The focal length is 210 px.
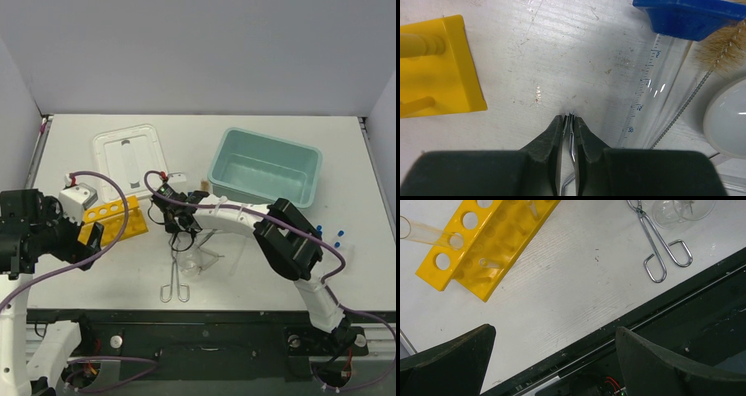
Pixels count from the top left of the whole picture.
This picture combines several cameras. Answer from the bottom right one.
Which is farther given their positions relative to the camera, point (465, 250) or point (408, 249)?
point (408, 249)

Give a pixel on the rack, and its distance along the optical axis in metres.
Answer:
(488, 236), 0.315 metres

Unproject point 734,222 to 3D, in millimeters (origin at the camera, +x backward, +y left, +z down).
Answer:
(-361, -267, -124)

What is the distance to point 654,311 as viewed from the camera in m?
0.38

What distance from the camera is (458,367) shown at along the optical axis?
0.308 ft

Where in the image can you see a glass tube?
(419,232)

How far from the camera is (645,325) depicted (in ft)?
1.24

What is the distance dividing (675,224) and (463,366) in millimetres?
375

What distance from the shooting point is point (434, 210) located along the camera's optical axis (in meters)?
0.33

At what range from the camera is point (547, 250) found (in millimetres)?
350

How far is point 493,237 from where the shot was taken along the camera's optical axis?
0.32m

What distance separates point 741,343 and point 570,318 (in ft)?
1.03

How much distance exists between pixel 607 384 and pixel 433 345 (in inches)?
12.79

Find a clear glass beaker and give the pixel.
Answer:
(685, 205)

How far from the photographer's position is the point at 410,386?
64 mm

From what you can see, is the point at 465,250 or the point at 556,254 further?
the point at 556,254

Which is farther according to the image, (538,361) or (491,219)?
(538,361)

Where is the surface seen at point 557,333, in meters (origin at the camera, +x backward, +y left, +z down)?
(-0.369, 0.028, 0.064)

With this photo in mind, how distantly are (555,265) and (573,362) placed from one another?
0.18m

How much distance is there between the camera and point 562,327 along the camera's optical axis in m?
0.37
